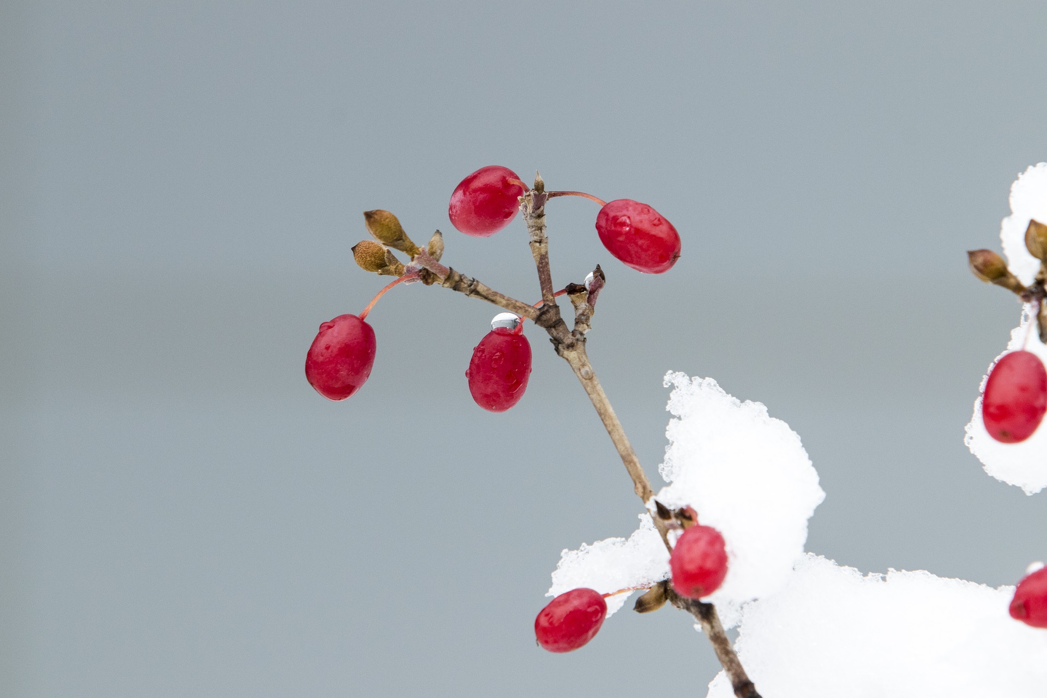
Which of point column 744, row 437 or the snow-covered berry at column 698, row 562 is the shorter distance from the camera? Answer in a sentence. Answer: That would be the snow-covered berry at column 698, row 562.
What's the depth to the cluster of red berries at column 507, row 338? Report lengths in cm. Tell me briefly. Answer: Somewhere near 22.2 cm.
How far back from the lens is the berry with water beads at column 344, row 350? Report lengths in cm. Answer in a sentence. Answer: The depth is 21.5 cm.
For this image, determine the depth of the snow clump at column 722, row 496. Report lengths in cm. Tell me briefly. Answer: 20.3 cm.
